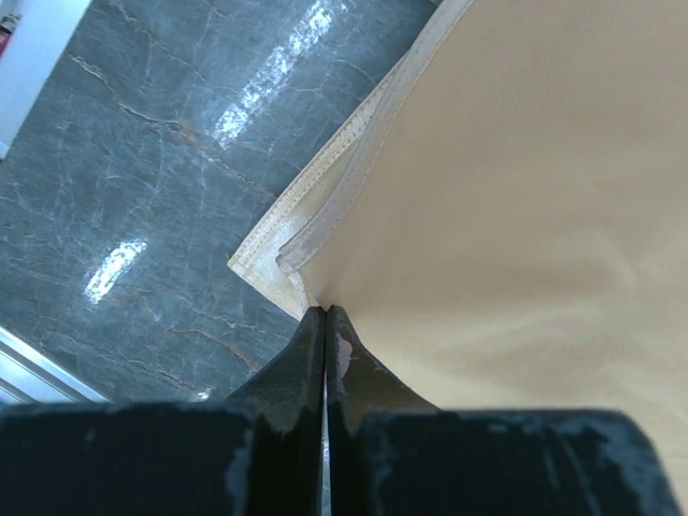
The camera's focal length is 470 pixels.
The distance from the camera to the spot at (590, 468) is 3.1 centimetres.
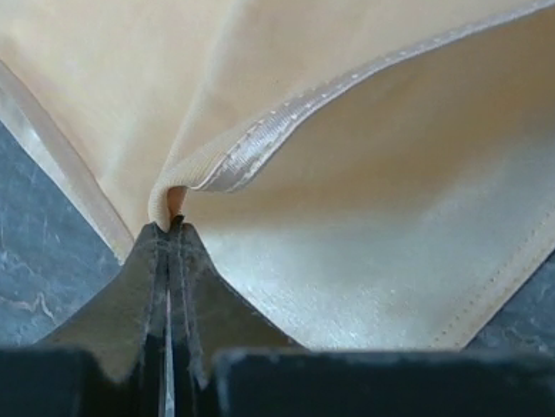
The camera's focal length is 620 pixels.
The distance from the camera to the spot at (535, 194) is 18.1 centimetres.
